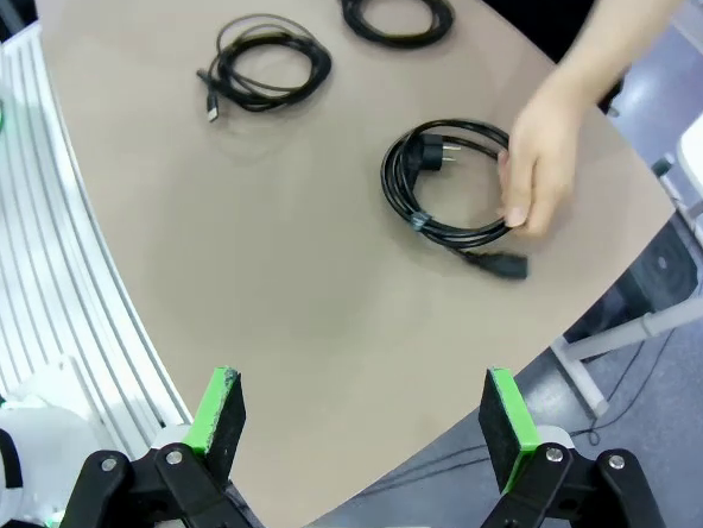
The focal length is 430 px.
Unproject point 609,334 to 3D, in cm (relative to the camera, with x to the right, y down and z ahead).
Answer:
(69.3, 18.7, 99.2)

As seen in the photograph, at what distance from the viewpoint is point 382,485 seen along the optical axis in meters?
1.142

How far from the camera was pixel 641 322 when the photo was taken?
0.855 m

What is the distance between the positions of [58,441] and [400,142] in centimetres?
49.6

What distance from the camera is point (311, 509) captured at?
1.034 ft

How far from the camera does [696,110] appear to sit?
1.794 metres

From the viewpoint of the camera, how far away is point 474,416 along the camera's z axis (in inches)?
48.13

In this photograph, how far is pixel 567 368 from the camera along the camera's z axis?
1222mm

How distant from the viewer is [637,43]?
13.05 inches

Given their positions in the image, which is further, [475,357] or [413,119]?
[413,119]

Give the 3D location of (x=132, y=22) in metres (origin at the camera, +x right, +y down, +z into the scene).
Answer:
(-0.315, -0.350, 0.491)

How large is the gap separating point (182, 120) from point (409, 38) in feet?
0.939

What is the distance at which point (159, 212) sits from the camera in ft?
1.288

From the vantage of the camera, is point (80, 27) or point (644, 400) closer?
point (80, 27)

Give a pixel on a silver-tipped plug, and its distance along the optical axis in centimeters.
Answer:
(213,112), 41.5 centimeters

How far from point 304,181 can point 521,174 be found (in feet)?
0.679

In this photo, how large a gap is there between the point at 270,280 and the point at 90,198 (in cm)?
22.2

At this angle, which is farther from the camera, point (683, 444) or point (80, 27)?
point (683, 444)
